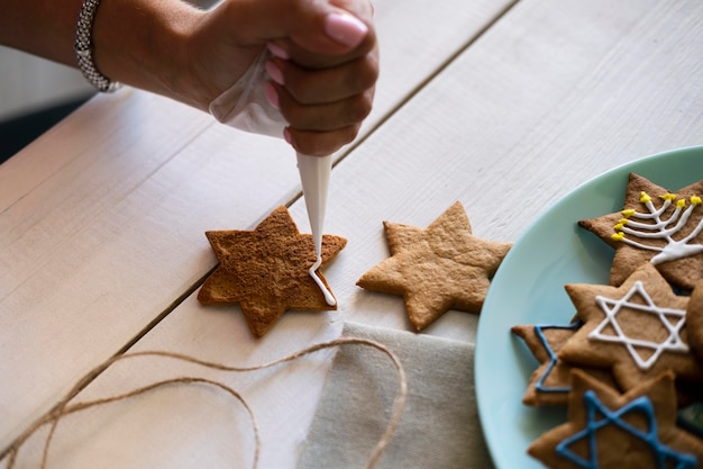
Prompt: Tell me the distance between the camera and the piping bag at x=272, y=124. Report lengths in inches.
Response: around 26.2 inches

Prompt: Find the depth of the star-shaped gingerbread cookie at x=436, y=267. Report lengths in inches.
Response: around 25.8 inches

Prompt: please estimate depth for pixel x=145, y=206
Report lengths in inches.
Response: around 27.8 inches

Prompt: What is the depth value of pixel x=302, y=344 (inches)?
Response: around 25.2 inches

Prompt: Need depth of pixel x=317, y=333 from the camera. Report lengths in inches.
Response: around 25.4 inches

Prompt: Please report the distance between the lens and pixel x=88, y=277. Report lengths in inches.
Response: around 26.5 inches

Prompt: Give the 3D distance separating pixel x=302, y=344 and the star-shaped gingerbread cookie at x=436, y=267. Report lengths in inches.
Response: around 3.6 inches

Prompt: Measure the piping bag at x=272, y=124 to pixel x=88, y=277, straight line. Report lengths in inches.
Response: around 5.7 inches

